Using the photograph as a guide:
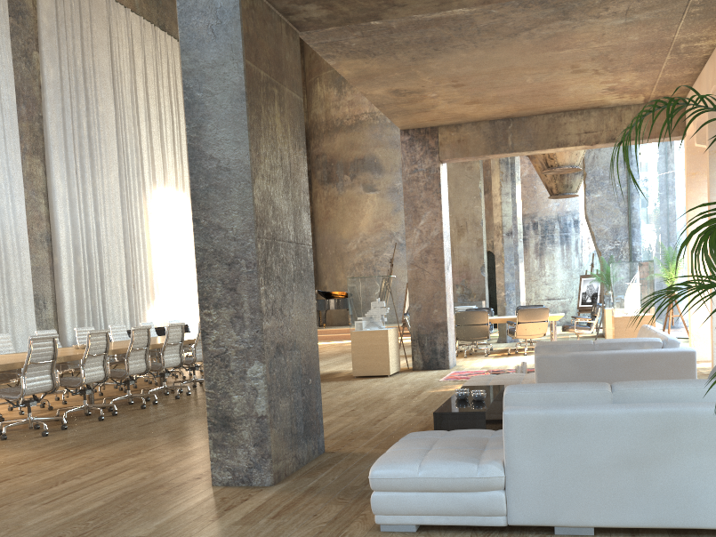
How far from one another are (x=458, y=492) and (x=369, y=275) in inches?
904

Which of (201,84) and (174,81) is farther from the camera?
(174,81)

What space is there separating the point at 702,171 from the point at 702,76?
74.1 inches

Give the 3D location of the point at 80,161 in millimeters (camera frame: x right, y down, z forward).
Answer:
(-6114, -2326, 17805)

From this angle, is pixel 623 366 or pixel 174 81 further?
pixel 174 81

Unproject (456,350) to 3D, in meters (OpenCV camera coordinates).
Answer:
(1.90, 1.58, 14.93)

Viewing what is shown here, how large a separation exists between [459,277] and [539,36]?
11.2 metres

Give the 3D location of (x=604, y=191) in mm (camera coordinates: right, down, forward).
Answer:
(5646, -1742, 18091)

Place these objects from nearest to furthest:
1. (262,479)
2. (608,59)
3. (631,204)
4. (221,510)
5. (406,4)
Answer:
(221,510) → (262,479) → (406,4) → (608,59) → (631,204)

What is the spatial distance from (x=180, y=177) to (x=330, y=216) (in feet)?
22.2

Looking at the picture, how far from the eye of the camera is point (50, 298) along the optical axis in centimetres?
1649

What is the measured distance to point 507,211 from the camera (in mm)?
18377

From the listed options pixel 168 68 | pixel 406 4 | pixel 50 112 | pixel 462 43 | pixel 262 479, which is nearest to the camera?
pixel 262 479

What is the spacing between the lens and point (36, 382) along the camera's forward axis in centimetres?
800

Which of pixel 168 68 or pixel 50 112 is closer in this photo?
pixel 50 112

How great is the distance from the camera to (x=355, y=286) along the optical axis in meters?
39.3

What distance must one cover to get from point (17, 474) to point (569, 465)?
14.4 feet

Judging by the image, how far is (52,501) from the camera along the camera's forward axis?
16.3 feet

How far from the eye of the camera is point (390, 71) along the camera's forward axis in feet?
31.2

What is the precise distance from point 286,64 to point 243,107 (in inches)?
36.4

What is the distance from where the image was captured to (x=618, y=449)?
3.57m

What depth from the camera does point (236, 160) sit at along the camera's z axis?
516 centimetres

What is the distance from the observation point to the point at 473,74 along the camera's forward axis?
9815 millimetres
